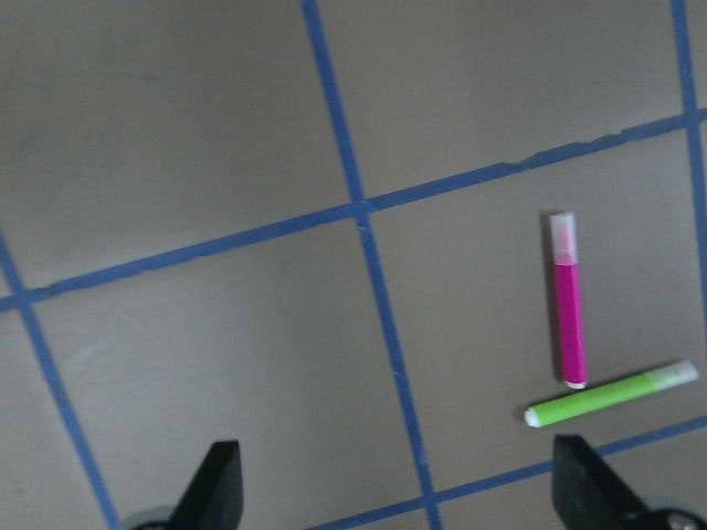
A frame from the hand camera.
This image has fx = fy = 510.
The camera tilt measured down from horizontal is 77°.
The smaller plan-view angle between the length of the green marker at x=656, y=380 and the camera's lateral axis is 15°.
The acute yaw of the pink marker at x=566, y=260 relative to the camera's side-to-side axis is 81°.
